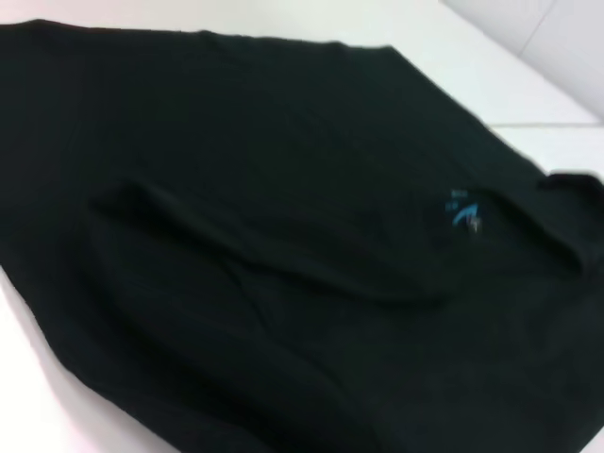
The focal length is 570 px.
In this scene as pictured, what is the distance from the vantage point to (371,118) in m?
0.518

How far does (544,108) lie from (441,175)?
0.373 metres

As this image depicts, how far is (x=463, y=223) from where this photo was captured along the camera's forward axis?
43.3 centimetres

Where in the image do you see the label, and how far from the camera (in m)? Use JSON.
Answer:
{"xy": [462, 212], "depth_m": 0.445}

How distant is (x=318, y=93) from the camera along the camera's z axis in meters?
0.511

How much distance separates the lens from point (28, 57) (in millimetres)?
374

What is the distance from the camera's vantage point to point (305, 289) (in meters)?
0.308

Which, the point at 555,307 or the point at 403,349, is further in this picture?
the point at 555,307

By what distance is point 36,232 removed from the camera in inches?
10.45

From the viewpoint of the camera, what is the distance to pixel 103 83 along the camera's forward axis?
1.262 ft

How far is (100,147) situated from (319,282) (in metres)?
0.148

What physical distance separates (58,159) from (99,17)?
0.192 m

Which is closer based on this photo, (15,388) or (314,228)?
(15,388)

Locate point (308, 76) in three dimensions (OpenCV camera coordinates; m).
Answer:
(0.011, -0.141, 0.532)

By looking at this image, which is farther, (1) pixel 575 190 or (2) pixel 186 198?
(1) pixel 575 190

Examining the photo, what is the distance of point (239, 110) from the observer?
0.433 metres

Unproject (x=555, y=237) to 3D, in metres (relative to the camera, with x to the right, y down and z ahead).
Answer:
(0.203, 0.006, 0.455)

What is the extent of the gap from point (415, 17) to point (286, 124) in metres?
0.493
